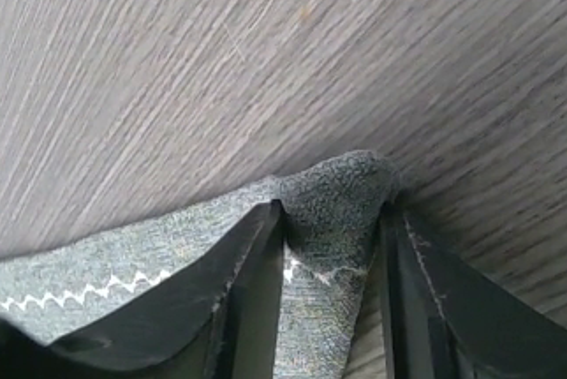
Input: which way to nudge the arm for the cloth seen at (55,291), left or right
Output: left
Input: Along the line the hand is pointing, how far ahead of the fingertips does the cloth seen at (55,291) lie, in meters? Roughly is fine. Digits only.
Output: 0.05
